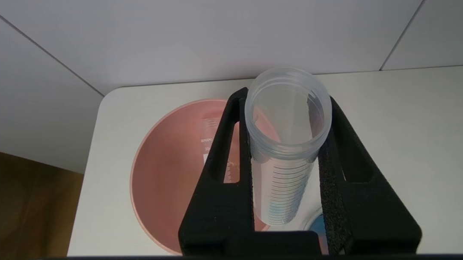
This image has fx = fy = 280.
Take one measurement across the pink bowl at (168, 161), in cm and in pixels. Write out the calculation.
Physical span: about 13.0 cm
Edges: (148, 235), (188, 103)
Apparent span = sqrt((188 - 148)^2 + (235 - 103)^2) = 138 px
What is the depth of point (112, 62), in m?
0.333
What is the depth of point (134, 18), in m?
0.267
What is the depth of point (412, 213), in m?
0.304
